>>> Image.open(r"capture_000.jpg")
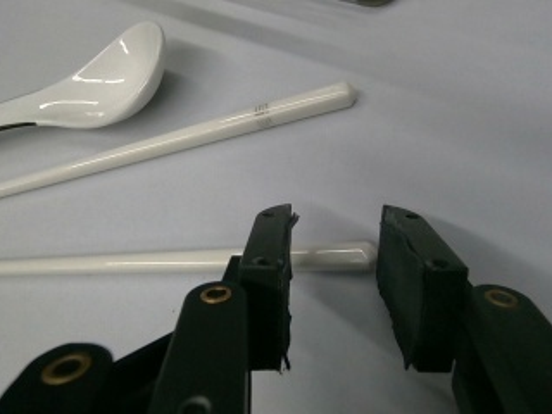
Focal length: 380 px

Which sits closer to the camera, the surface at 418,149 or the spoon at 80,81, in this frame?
the surface at 418,149
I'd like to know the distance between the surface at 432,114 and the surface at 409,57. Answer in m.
roughly 0.026 metres
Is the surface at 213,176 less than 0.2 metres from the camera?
yes
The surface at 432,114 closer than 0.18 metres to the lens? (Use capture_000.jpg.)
yes
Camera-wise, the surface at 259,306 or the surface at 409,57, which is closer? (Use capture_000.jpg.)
the surface at 259,306
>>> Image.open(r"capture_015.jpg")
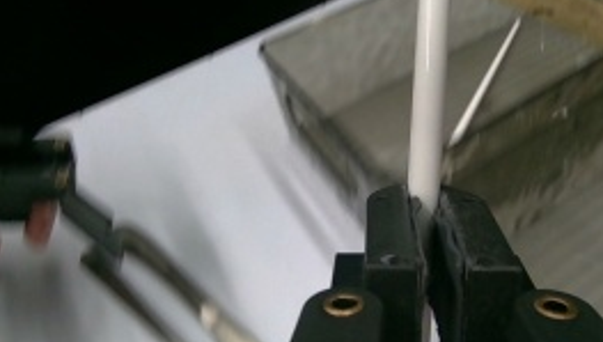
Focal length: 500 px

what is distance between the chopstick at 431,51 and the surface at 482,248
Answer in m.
roughly 0.038 metres
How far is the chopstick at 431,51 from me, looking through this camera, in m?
roughly 0.090 metres
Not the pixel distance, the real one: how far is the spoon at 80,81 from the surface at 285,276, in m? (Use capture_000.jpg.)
roughly 0.142 metres
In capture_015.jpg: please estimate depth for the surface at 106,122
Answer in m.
roughly 0.457 metres
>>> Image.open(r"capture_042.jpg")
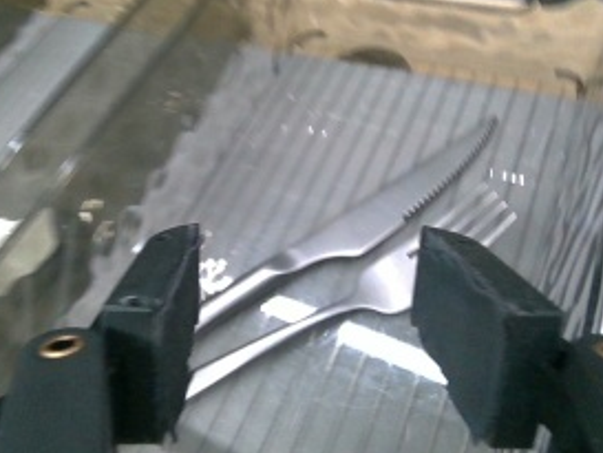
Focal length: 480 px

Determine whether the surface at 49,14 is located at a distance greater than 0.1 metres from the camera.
yes
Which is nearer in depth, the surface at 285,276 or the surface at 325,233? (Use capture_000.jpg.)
the surface at 285,276
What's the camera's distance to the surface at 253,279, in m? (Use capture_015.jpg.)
roughly 0.304 metres
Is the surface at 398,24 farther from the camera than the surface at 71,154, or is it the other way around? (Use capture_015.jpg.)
the surface at 398,24
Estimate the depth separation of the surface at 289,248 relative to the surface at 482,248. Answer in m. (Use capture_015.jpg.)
roughly 0.241 metres
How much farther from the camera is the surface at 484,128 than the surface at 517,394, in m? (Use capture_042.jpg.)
roughly 0.160 metres
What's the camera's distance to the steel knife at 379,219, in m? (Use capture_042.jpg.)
roughly 0.213 metres
